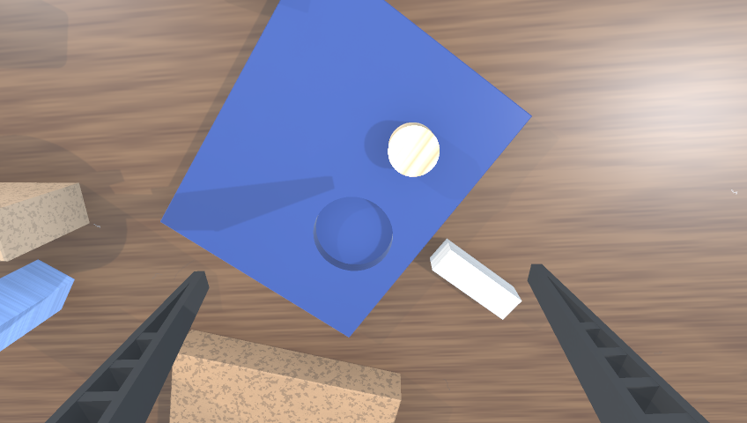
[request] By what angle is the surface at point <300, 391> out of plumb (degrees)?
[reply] 90°
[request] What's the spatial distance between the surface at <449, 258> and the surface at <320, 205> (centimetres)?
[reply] 8 cm
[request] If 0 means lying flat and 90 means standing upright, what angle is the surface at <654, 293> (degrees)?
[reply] 0°
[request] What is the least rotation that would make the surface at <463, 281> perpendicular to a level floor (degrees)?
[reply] 90°
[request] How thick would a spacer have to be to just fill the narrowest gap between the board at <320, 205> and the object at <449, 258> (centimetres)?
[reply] 1 cm
